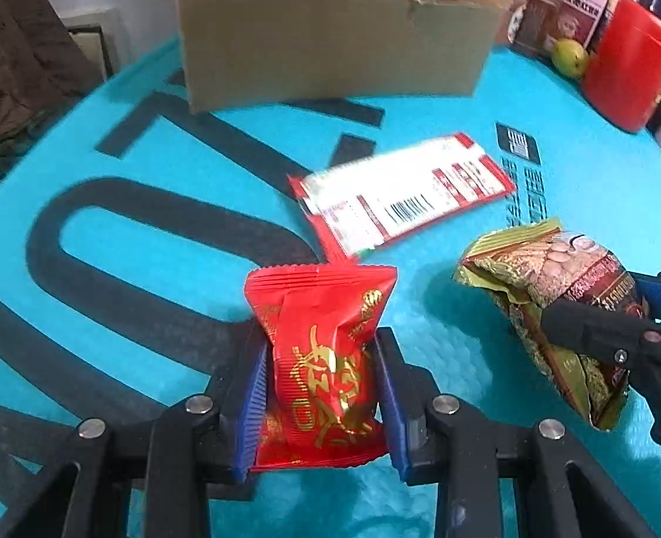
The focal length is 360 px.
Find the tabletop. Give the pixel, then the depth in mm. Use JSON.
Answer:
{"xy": [584, 172], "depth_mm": 242}

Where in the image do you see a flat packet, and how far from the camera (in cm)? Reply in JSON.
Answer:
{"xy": [402, 192], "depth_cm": 18.6}

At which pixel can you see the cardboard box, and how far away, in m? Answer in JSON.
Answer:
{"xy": [332, 38], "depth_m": 0.190}

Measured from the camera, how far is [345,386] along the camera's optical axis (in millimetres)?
97

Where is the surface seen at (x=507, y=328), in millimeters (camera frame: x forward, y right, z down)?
(163, 87, 31)

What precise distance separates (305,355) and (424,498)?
0.278ft

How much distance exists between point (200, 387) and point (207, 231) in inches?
3.03

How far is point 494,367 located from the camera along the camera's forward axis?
0.498 ft

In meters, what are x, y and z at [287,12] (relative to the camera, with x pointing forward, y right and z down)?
(0.167, -0.024, -0.145)

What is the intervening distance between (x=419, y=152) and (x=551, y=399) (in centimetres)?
15.7

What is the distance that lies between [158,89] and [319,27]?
0.439 ft

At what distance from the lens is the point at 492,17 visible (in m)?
0.20

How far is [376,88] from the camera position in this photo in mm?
240

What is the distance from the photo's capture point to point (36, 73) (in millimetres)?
460

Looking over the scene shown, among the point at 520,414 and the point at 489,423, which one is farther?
the point at 520,414

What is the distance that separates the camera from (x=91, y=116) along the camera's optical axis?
0.667 feet

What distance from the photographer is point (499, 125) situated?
0.25 m

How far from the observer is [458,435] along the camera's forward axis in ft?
0.22

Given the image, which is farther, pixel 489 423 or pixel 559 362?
pixel 559 362

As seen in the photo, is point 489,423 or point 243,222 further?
point 243,222
